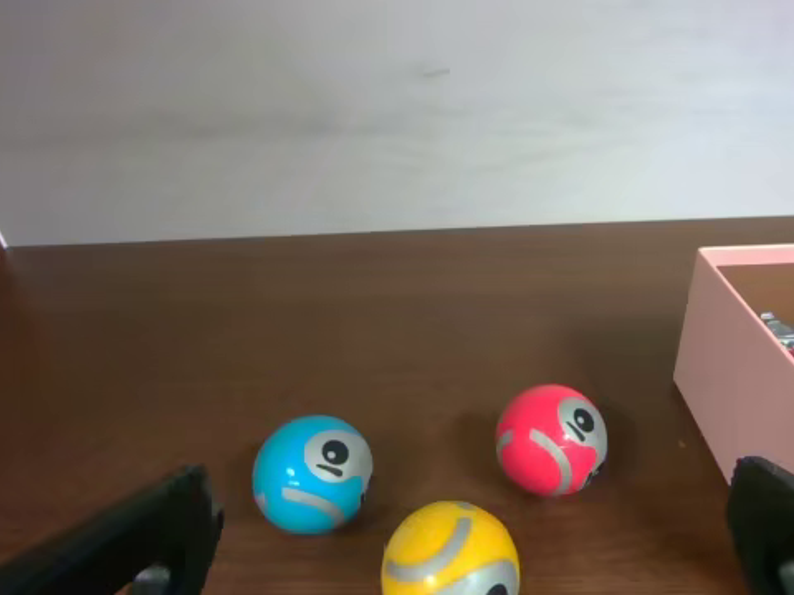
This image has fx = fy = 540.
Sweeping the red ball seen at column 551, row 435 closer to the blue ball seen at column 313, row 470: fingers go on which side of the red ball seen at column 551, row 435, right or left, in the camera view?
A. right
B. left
A. right
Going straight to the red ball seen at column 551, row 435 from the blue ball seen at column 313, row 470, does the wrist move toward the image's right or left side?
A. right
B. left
A. right
